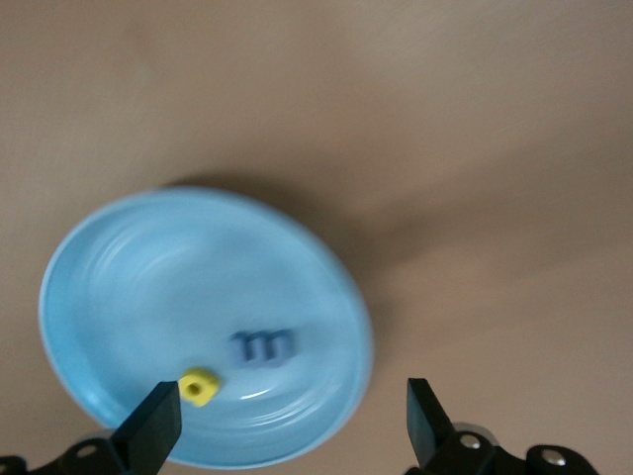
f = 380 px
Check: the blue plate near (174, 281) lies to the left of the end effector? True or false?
true
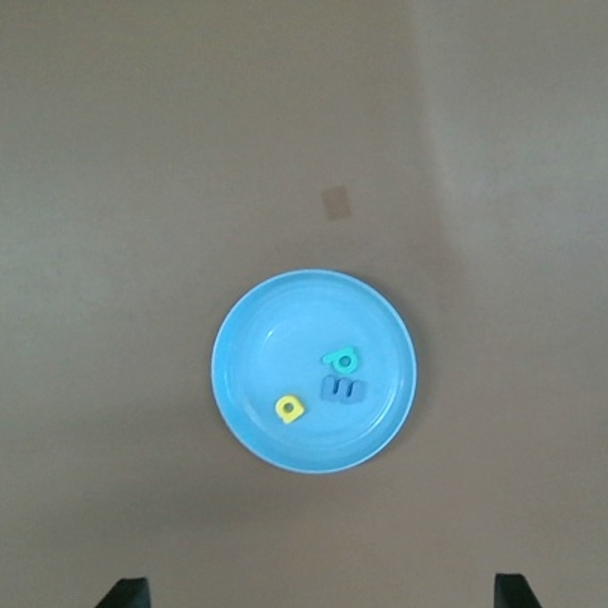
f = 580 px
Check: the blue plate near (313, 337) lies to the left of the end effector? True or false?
true
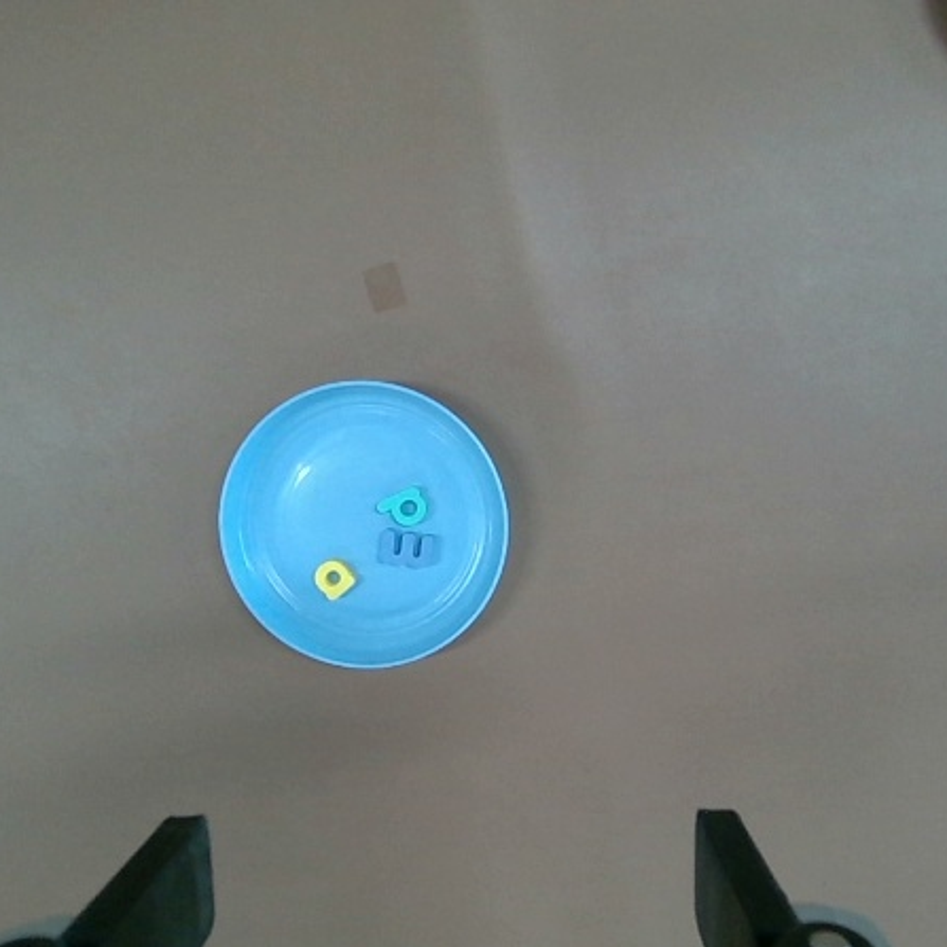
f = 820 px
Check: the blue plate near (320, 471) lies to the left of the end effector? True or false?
true
